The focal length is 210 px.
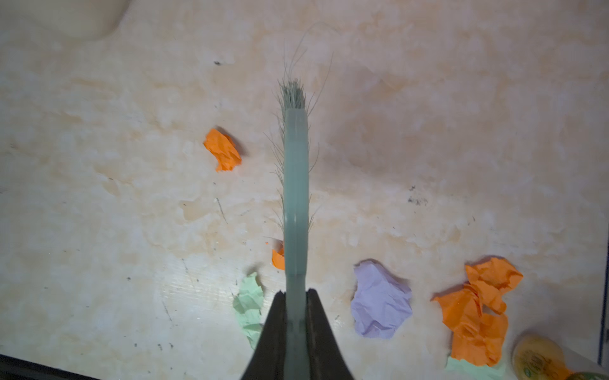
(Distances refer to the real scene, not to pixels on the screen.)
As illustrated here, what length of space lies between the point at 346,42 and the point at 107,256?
0.426 metres

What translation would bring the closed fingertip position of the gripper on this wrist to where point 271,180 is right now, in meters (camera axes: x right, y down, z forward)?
(-0.032, -0.051, 0.195)

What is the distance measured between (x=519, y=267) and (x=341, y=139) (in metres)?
0.283

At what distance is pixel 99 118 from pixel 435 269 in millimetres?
494

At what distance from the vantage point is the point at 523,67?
0.999 feet

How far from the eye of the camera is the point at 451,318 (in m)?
0.257

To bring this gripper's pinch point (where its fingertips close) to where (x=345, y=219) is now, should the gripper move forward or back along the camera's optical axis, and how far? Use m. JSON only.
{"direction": "forward", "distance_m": 0.191}

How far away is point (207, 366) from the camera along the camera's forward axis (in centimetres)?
27.0

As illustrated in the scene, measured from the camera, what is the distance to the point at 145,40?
1.000 feet

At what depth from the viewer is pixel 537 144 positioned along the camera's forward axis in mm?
295

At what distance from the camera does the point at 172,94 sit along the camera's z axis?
299 mm

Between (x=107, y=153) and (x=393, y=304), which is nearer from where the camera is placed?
(x=393, y=304)

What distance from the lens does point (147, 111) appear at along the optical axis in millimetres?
296

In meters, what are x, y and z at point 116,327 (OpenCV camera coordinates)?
(-0.229, 0.177, 0.273)

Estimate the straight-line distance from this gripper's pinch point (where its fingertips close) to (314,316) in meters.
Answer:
0.021

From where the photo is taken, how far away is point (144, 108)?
0.974ft

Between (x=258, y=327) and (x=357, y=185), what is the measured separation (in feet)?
0.701

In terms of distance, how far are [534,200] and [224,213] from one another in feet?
1.378

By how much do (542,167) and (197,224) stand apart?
0.475 meters

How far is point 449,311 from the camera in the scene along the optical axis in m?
0.262

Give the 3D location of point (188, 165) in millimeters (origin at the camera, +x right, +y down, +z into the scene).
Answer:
(-146, -19, 291)

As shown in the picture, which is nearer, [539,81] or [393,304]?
[393,304]

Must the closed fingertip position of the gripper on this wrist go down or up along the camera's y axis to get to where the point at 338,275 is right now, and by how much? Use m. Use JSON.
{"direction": "down", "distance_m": 0.067}

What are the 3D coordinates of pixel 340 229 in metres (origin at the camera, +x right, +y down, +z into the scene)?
(0.060, 0.061, 0.284)

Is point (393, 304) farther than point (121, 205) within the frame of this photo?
No
